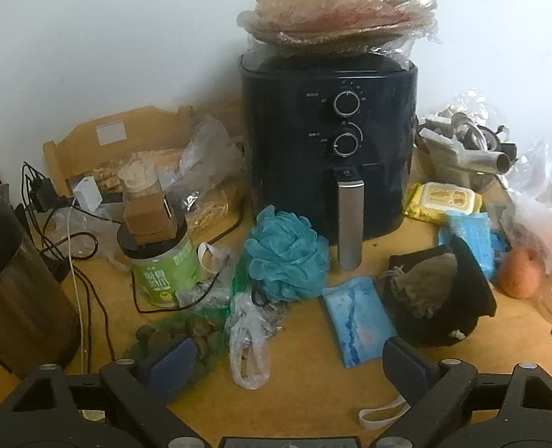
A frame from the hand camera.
is the surface at [399, 52] behind the surface at [522, 87] depth-wise

No

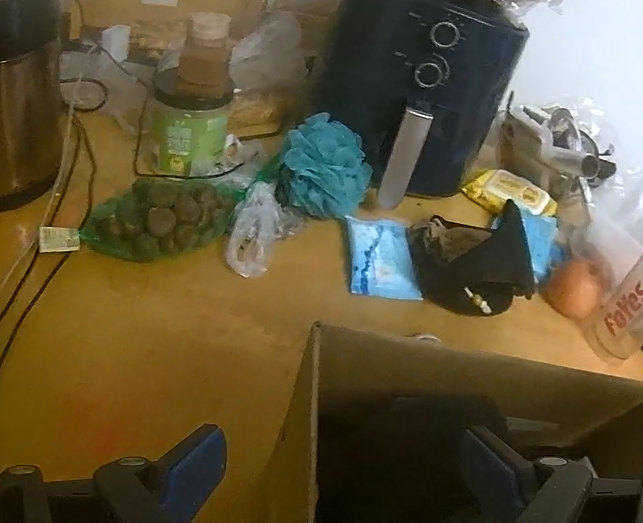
is the surface at [319, 166] behind the surface at [147, 289] depth-wise

Yes

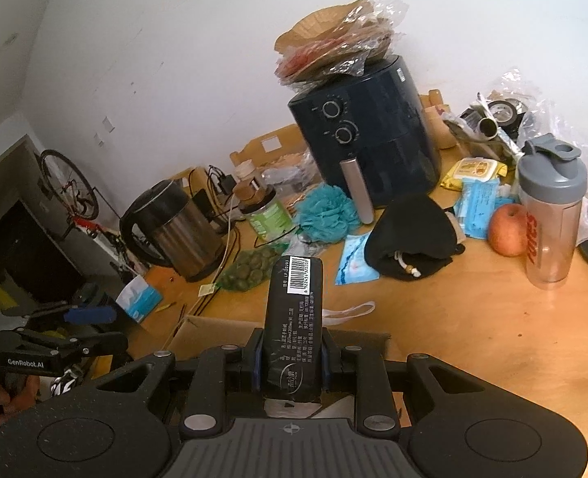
is the surface at [132, 442] behind the surface at [69, 223] depth-wise

No

